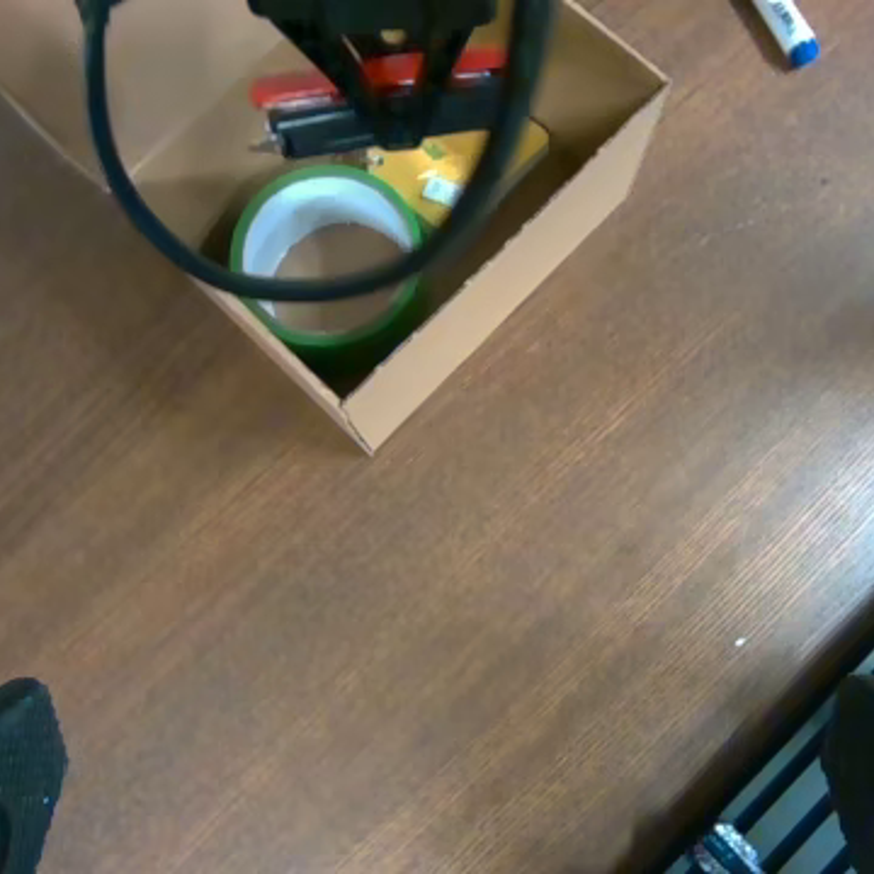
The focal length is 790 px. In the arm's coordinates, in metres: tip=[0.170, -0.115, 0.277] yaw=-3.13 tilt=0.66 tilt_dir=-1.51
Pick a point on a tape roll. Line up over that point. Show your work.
Tape roll: pixel (319, 197)
Spot straight below the gripper: (472, 627)
Gap right in the picture ~ -0.075 m
Gap up in the picture ~ 0.206 m
Picture right, in the arm's axes = (cos(yaw), sin(yaw)) = (cos(-3.13), sin(-3.13)) = (-1.000, -0.012)
Picture up, in the arm's axes = (-sin(yaw), cos(yaw)) = (0.012, -1.000)
Move = gap right * picture right + gap up * picture up = -0.075 * (-1.000, -0.012) + 0.206 * (0.012, -1.000) = (0.077, -0.205) m
Goal = tip + move = (0.170, -0.115) + (0.077, -0.205) = (0.247, -0.320) m
Length of the move = sqrt(0.077**2 + (-0.205)**2) = 0.219 m
Lined up before moving (within 0.02 m)? 0.219 >= 0.02, so no
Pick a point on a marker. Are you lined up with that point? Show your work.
Marker: pixel (799, 59)
Spot straight below the gripper: (472, 627)
Gap right in the picture ~ 0.176 m
Gap up in the picture ~ 0.300 m
Picture right, in the arm's axes = (cos(yaw), sin(yaw)) = (cos(-3.13), sin(-3.13)) = (-1.000, -0.012)
Picture up, in the arm's axes = (-sin(yaw), cos(yaw)) = (0.012, -1.000)
Move = gap right * picture right + gap up * picture up = 0.176 * (-1.000, -0.012) + 0.300 * (0.012, -1.000) = (-0.172, -0.302) m
Goal = tip + move = (0.170, -0.115) + (-0.172, -0.302) = (-0.002, -0.417) m
Length of the move = sqrt((-0.172)**2 + (-0.302)**2) = 0.348 m
Lined up (within 0.02 m)? 0.348 >= 0.02, so no
